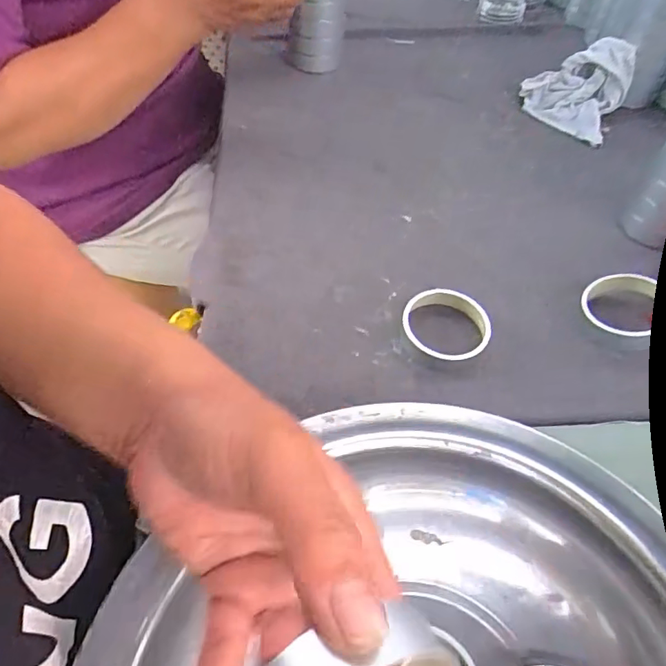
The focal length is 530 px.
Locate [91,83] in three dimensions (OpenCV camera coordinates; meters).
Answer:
(-0.221, -0.228, 0.484)

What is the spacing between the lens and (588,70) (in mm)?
550

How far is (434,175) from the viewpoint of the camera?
520mm

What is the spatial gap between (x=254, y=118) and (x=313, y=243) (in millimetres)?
197

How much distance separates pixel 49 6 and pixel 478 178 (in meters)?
0.421

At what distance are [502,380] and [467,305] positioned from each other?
6.3 cm

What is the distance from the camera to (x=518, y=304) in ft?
1.414

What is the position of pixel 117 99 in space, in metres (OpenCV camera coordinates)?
(-0.203, -0.220, 0.500)

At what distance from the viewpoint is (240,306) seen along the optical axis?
0.423 meters

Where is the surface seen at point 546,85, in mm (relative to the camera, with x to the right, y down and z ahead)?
(230, -267, 571)

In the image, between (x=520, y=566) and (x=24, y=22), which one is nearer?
(x=520, y=566)

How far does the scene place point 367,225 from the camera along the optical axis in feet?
1.561

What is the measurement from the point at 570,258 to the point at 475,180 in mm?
121

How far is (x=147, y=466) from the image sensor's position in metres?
0.205

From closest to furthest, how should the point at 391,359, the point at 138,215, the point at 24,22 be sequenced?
the point at 391,359 → the point at 24,22 → the point at 138,215

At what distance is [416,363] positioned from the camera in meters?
0.386

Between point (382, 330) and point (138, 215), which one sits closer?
point (382, 330)

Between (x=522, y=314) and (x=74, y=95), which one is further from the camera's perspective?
(x=74, y=95)

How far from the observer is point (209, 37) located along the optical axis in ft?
1.583

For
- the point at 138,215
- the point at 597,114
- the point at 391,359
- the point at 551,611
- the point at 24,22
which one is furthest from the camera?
the point at 138,215

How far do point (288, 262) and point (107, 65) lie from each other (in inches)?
9.74

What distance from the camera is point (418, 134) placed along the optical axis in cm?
56.2

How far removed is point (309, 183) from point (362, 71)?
0.217 metres
